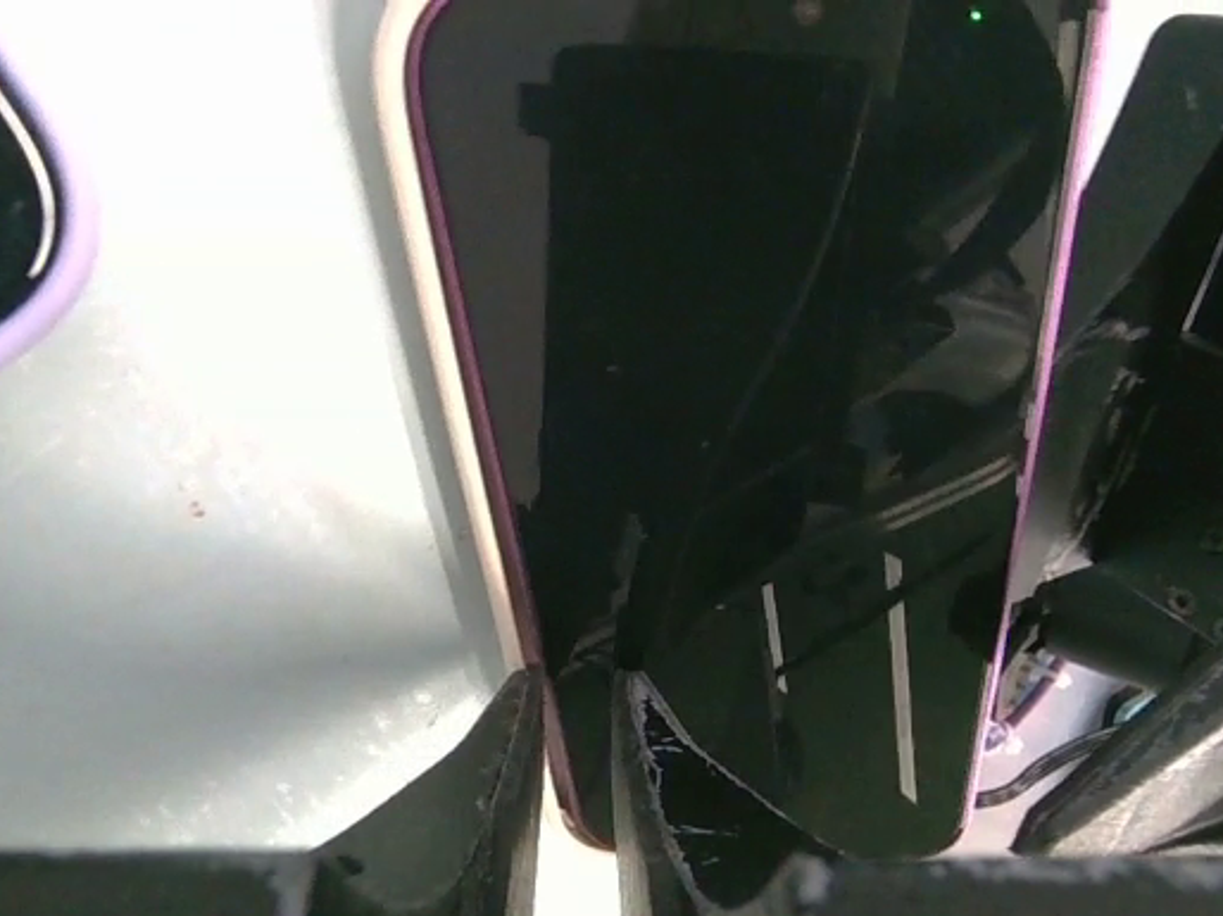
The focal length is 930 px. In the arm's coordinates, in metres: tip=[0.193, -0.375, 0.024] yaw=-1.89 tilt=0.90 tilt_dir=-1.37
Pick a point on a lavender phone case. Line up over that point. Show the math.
Lavender phone case: at (72, 248)
Where the gripper would land: (575, 688)
Offset right in the image ≈ -0.059 m
Offset up in the image ≈ 0.073 m
Image right, in the arm's axes = (cos(yaw), sin(yaw)) = (cos(-1.89), sin(-1.89)) = (-0.314, -0.949)
Image up, in the arm's axes = (-sin(yaw), cos(yaw)) = (0.949, -0.314)
Move = offset right * image right + offset up * image up = -0.059 * (-0.314, -0.949) + 0.073 * (0.949, -0.314) = (0.088, 0.033) m
Goal = tip + move = (0.193, -0.375) + (0.088, 0.033) = (0.281, -0.342) m
Length of the move = sqrt(0.088^2 + 0.033^2) = 0.094 m
Lined up before moving (within 0.02 m)? 0.094 >= 0.02, so no
